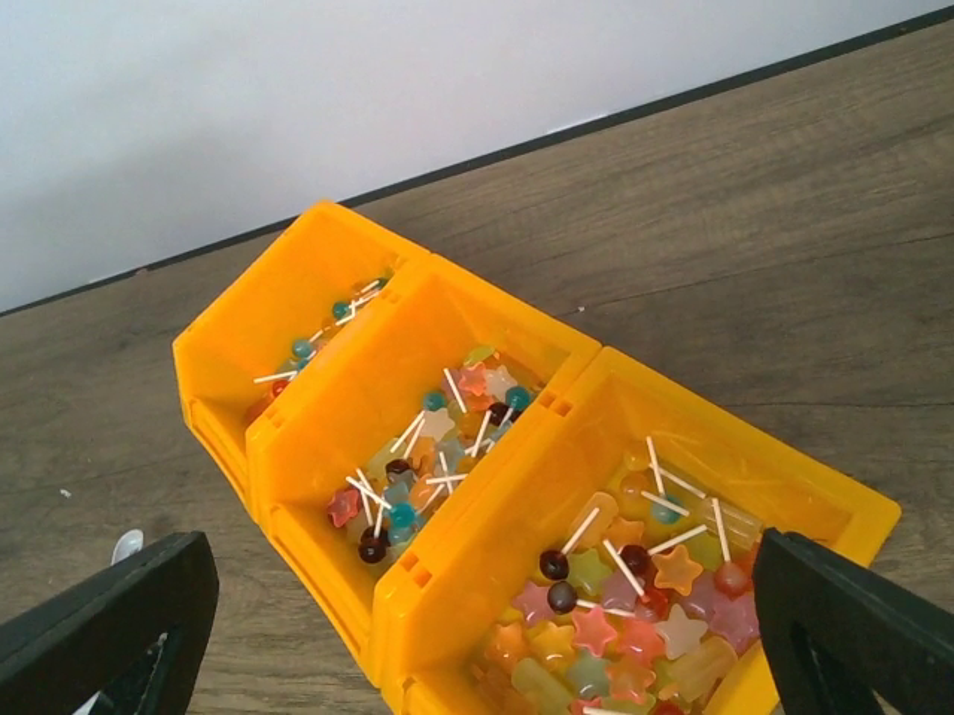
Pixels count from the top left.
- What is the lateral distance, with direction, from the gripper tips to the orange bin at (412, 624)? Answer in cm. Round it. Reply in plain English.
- Looks like 3cm to the left.
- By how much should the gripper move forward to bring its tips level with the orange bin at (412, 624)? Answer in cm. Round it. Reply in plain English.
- Around 9cm to go.
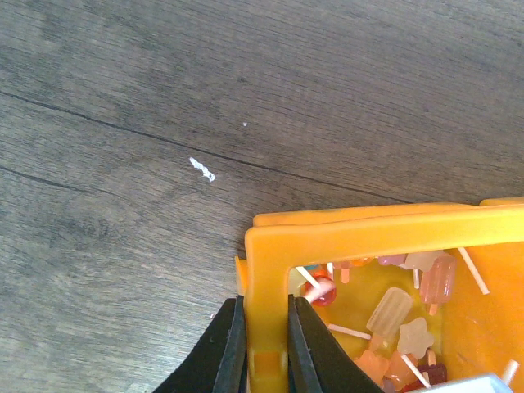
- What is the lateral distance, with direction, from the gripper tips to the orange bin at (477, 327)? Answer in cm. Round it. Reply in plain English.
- Looks like 10cm to the right.
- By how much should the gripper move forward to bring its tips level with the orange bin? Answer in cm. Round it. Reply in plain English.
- Around 4cm to go.
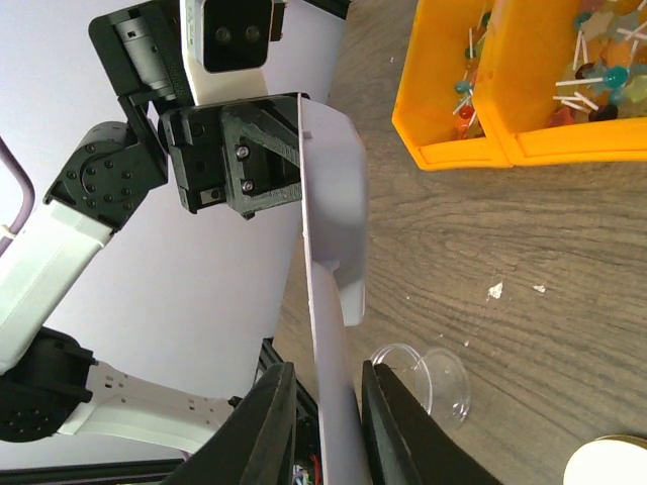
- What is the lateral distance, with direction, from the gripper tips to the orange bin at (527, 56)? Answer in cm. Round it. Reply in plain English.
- Looks like 16cm to the right.
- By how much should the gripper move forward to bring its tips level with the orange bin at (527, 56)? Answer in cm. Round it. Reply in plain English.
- Around 27cm to go.
